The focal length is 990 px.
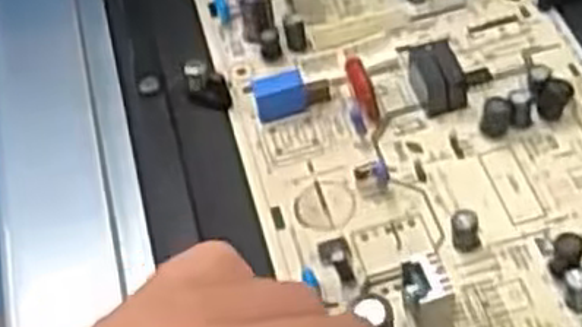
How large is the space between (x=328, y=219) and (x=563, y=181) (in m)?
0.08

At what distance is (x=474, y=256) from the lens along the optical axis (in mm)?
309

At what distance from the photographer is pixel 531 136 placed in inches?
13.20

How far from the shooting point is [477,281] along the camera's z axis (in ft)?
0.99

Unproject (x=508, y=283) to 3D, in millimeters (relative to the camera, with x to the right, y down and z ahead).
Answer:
(66, 37, 302)

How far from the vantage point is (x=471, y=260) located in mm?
308

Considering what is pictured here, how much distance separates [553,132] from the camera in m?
0.34

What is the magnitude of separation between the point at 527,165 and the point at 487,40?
6.2 cm

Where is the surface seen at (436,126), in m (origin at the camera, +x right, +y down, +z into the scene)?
(0.051, -0.013, 0.344)

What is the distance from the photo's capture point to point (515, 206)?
320 millimetres

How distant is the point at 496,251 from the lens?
308 millimetres

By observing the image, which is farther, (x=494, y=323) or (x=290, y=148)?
(x=290, y=148)

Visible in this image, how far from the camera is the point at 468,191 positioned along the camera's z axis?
32.5cm

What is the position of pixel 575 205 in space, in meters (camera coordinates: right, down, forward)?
(0.092, 0.013, 0.317)

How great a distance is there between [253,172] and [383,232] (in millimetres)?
52

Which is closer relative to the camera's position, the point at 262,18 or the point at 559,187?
the point at 559,187

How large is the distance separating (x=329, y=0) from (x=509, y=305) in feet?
0.50

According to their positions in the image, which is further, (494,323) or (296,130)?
(296,130)

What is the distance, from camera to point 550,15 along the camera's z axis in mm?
372

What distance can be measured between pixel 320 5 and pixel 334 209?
98 mm
